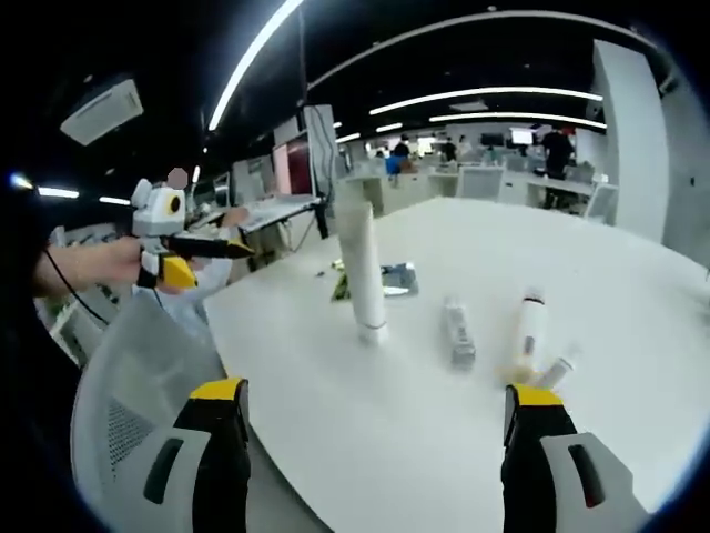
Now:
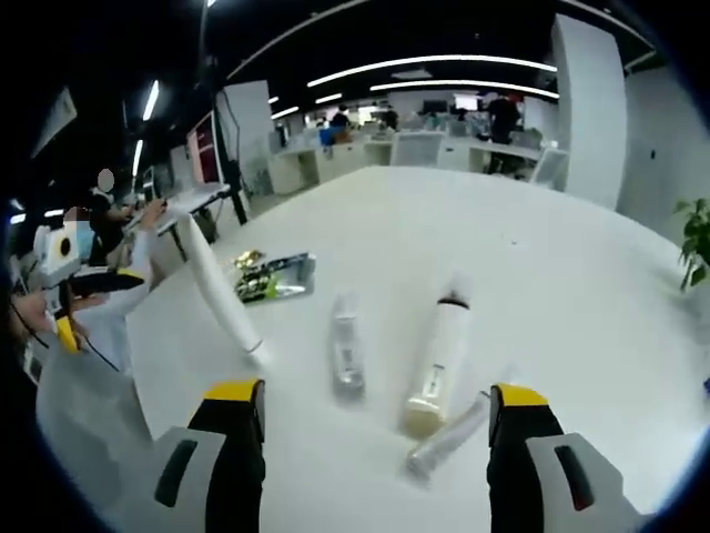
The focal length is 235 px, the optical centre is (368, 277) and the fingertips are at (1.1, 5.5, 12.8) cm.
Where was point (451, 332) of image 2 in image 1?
[536, 319]
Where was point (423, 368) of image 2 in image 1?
[517, 341]
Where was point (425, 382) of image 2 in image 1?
[521, 350]
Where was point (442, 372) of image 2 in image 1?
[533, 342]
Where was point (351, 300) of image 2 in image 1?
[454, 297]
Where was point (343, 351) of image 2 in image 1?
[459, 328]
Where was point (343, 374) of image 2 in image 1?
[460, 343]
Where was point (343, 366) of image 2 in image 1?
[460, 338]
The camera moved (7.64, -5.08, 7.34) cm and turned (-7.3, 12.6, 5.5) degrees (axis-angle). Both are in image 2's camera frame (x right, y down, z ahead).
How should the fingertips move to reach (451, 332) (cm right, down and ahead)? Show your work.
Same point in image 1: (536, 319)
Lens distortion: significant, but it mostly cancels in the depth
With the camera's turn undone = (536, 319) rotated by (7.3, -12.6, -5.5) degrees = (468, 274)
Disparity in y = 274 - 332 = -58 px
Pixels from centre = 274 - 277 = -3 px
Depth = (focal length * move down - pixels from centre * move ahead) / disparity = (235 * (-5.08) - (-3) * 7.34) / (-58) = (-1193.8 - (-22.02)) / (-58) = -1171.78 / (-58) = 20.2 cm
Right of the camera ≈ 7.7 cm
Down from the camera ≈ 5.1 cm
From the fingertips = (right, down, depth) - fingertips = (7.7, 5.1, 20.2) - (1.1, 5.5, 12.8) = (6.6, -0.4, 7.4) cm
Between the fingers? no
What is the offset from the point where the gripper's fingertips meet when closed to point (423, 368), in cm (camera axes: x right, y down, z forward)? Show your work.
Same point in image 1: (517, 341)
Lens distortion: significant, but it mostly cancels in the depth
With the camera's turn undone = (517, 341) rotated by (7.3, -12.6, -5.5) degrees = (454, 294)
Disparity in y = 294 - 368 = -74 px
Pixels from centre = 294 - 277 = 17 px
Depth = (focal length * move down - pixels from centre * move ahead) / disparity = (235 * (-5.08) - 17 * 7.34) / (-74) = (-1193.8 - 124.78) / (-74) = -1318.58 / (-74) = 17.8 cm
Right of the camera ≈ 4.5 cm
Down from the camera ≈ 7.4 cm
From the fingertips = (right, down, depth) - fingertips = (4.5, 7.4, 17.8) - (1.1, 5.5, 12.8) = (3.4, 1.9, 5.0) cm
Between the fingers? no
